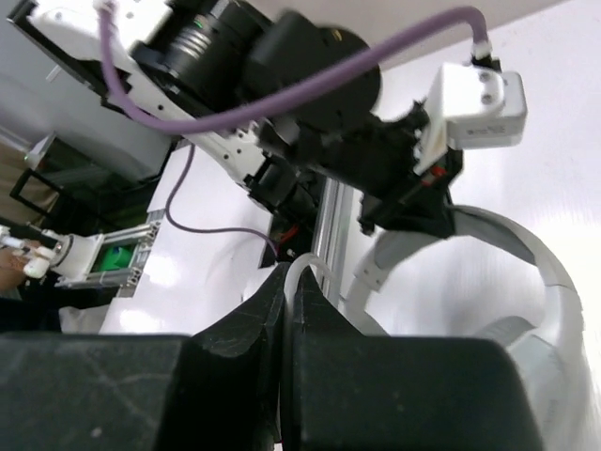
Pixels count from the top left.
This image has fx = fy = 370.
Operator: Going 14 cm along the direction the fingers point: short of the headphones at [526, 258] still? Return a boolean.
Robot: false
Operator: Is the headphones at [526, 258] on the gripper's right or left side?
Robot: right
